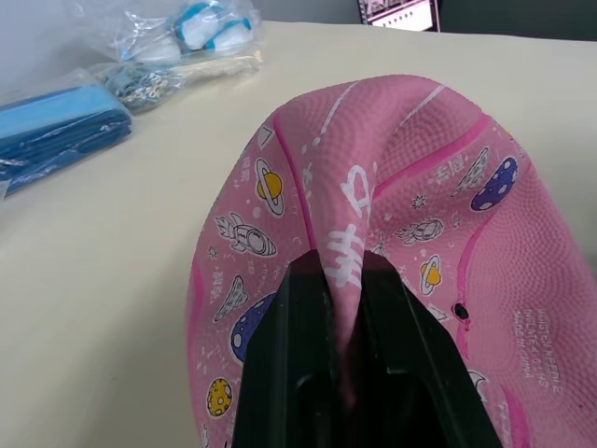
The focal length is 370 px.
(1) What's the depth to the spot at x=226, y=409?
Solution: Close to 113 mm.
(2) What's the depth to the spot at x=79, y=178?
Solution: Close to 389 mm.
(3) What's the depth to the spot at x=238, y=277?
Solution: Close to 131 mm.
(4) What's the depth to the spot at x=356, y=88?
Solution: Close to 93 mm.
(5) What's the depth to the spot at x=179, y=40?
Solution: Close to 560 mm.
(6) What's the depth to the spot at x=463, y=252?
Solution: Close to 147 mm.
